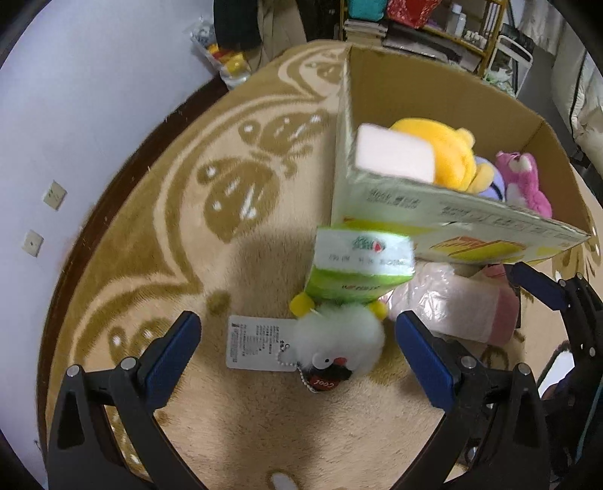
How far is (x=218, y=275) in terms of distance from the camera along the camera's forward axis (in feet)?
0.632

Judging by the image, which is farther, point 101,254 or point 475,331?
point 101,254

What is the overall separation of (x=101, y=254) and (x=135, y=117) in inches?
33.56

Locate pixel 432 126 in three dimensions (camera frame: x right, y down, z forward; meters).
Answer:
(0.108, -0.097, 0.147)

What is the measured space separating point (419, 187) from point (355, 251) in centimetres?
4.4

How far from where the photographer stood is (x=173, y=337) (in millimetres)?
78

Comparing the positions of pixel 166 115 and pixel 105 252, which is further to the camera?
pixel 166 115

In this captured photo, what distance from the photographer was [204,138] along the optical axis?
26.2 cm

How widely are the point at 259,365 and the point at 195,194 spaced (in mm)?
180

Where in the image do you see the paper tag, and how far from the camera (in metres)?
(256,343), 0.157 metres

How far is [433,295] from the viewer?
0.484ft

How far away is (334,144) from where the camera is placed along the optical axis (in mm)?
231

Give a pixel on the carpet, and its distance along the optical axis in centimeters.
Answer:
(151, 264), 20.2 centimeters

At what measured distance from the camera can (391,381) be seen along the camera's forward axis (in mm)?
148

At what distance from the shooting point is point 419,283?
0.152m

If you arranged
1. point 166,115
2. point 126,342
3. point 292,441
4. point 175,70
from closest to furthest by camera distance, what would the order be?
point 292,441 → point 126,342 → point 175,70 → point 166,115

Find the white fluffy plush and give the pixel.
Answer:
(339, 339)

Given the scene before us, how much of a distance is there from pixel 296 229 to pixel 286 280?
4.5 cm

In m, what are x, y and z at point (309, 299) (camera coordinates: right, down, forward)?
(0.008, 0.035, 0.151)

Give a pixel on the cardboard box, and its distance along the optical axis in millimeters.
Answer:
(415, 94), 162 millimeters

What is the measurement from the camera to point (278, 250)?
19.3cm
